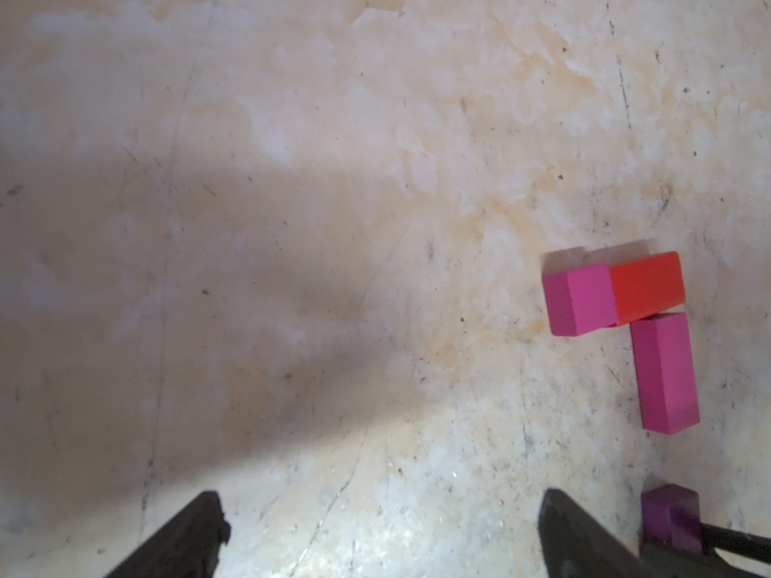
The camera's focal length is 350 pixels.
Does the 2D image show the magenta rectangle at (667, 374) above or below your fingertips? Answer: above
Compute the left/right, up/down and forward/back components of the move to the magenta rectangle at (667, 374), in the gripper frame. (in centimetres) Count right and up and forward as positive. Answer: +16.0, -2.9, +9.5
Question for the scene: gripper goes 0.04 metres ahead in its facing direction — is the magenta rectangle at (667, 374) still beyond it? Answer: yes
